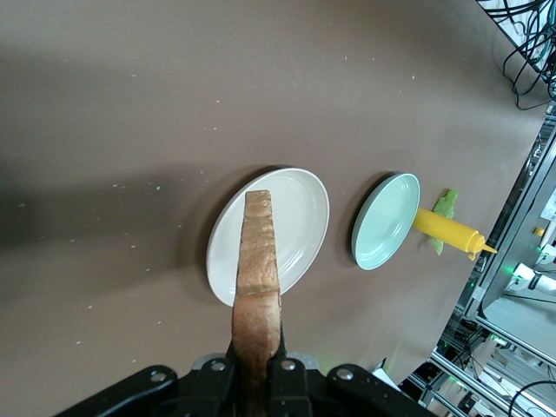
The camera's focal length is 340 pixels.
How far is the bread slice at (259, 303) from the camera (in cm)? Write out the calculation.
Actual size ~ 1.7 cm
Edges: (234, 303), (280, 303)
Size in pixels = 280 - 234 = 46 px
Distance from the camera = focal length * actual size / size in pixels = 340 * 1.7 / 46 = 12.6 cm
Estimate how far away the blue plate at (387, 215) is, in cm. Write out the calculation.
Actual size ~ 19.2 cm
Edges: (361, 266), (407, 174)
Size in pixels = sqrt((407 - 361)**2 + (266 - 174)**2) = 103 px
Distance from the camera = focal length * actual size / size in pixels = 340 * 19.2 / 103 = 63.4 cm
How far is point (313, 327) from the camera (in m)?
0.650
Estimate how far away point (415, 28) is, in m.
0.486
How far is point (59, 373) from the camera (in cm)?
33.1
